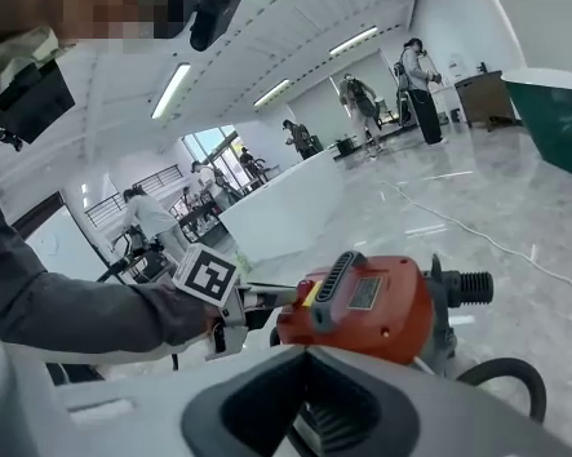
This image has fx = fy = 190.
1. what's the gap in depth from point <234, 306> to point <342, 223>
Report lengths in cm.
130.4 cm
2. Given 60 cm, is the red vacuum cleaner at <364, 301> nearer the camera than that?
yep
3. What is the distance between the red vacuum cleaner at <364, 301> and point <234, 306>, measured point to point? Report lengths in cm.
18.8 cm
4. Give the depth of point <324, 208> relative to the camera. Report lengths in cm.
186.5 cm
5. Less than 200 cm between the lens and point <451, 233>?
yep
